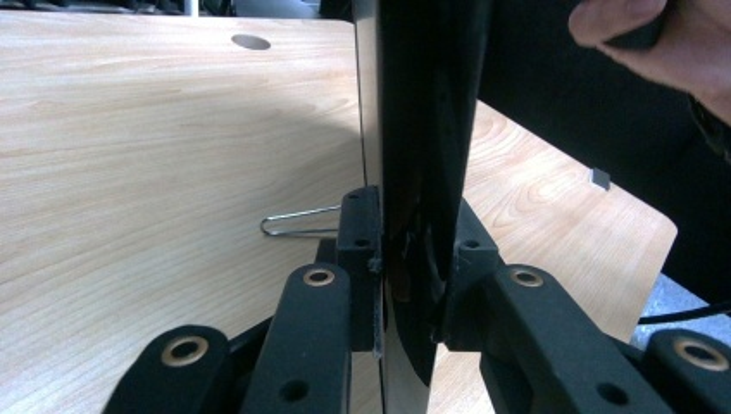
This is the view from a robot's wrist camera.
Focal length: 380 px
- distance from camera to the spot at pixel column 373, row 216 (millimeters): 98
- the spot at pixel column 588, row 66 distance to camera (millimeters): 1088
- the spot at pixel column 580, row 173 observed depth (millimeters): 460
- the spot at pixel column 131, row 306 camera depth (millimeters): 190
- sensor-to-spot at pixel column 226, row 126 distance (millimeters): 329
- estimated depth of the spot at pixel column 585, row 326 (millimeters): 60
